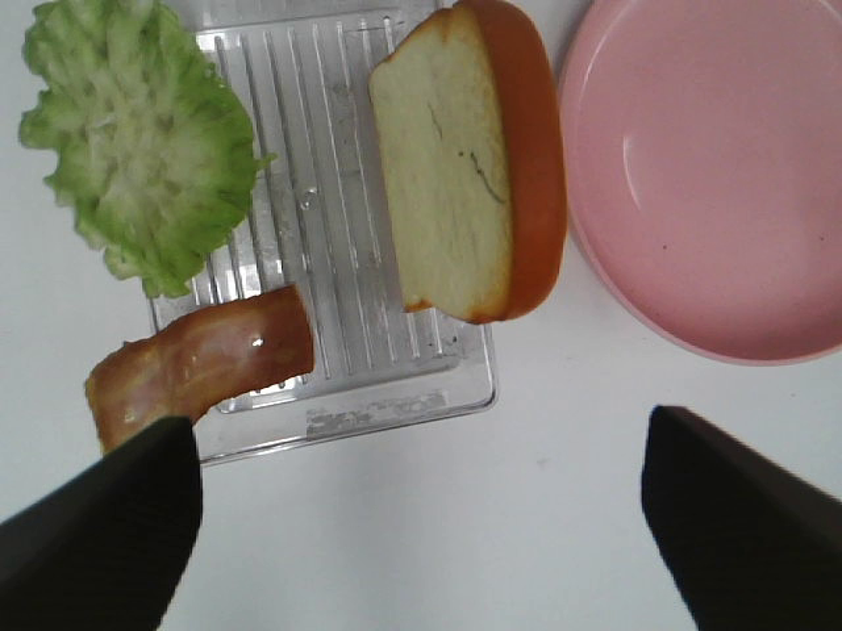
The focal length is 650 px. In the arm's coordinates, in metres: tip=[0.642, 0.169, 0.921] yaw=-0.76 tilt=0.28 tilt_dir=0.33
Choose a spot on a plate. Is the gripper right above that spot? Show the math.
Plate: at (703, 105)
Where the gripper would land: (358, 304)
Gap right in the image ≈ 0.167 m
Gap up in the image ≈ 0.098 m
Image right, in the arm's axes = (cos(yaw), sin(yaw)) = (cos(-0.76), sin(-0.76)) = (0.725, -0.689)
Image up, in the arm's axes = (-sin(yaw), cos(yaw)) = (0.689, 0.725)
Move = gap right × image right + gap up × image up = 0.167 × (0.725, -0.689) + 0.098 × (0.689, 0.725) = (0.189, -0.044) m
New position = tip + move = (0.642, 0.169) + (0.189, -0.044) = (0.831, 0.125) m
Distance to move = √(0.189² + (-0.044)²) = 0.194 m
Lined up (within 0.02 m)? 0.194 ≥ 0.02, so no
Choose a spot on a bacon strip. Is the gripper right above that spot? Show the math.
Bacon strip: at (238, 347)
Where the gripper would land: (358, 304)
Gap right in the image ≈ -0.054 m
Gap up in the image ≈ -0.018 m
Image right, in the arm's axes = (cos(yaw), sin(yaw)) = (cos(-0.76), sin(-0.76)) = (0.725, -0.689)
Image up, in the arm's axes = (-sin(yaw), cos(yaw)) = (0.689, 0.725)
Move = gap right × image right + gap up × image up = -0.054 × (0.725, -0.689) + (-0.018) × (0.689, 0.725) = (-0.052, 0.024) m
New position = tip + move = (0.642, 0.169) + (-0.052, 0.024) = (0.590, 0.193) m
Distance to move = √((-0.052)² + 0.024²) = 0.057 m
Lined up (within 0.02 m)? 0.057 ≥ 0.02, so no
